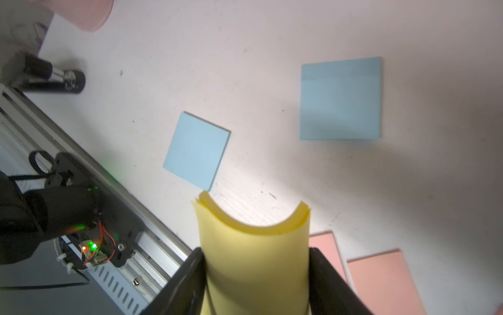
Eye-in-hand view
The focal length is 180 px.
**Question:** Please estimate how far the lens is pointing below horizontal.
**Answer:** 75 deg.

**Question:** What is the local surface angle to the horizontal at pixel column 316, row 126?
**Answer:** 1 deg.

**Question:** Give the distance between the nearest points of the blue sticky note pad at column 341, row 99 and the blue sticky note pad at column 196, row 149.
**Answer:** 8.7cm.

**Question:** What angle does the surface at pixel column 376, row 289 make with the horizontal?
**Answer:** 3 deg.

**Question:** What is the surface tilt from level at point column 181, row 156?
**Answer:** 0 deg.

